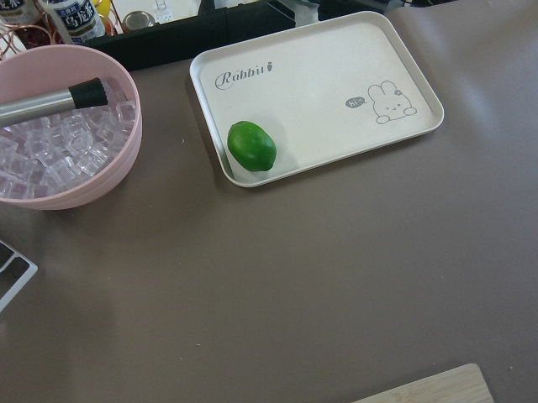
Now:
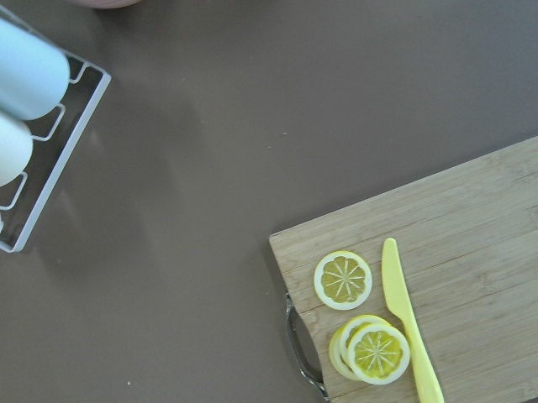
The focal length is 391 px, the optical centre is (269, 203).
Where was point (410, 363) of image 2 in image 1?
out of view
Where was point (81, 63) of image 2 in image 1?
[12, 252]
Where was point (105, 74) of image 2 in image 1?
[32, 265]
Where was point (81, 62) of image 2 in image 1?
[11, 251]
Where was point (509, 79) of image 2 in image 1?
[418, 309]
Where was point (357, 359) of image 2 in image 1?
out of view
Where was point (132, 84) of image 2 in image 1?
[57, 277]
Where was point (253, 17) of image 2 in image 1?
[186, 226]
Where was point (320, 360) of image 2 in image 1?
out of view
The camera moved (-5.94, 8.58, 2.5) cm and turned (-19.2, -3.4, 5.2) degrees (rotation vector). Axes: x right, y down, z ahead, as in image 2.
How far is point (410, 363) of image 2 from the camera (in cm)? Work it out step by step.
Match in image 1: out of view, so can't triangulate
Depth ≈ 38.4 cm
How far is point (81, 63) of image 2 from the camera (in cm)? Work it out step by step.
Match in image 1: (12, 252)
Lens distortion: small
With the camera's turn undone = (12, 252) rotated by (19.2, 3.4, -5.2) degrees = (42, 142)
Parallax in y = 142 - 63 = 79 px
Pixels from centre = 142 - 203 = -61 px
Depth = (focal length * move down - pixels from centre * move ahead) / parallax = (391 * 8.58 - (-61) * 2.5) / 79 = (3354.78 - (-152.5)) / 79 = 3507.28 / 79 = 44.4 cm
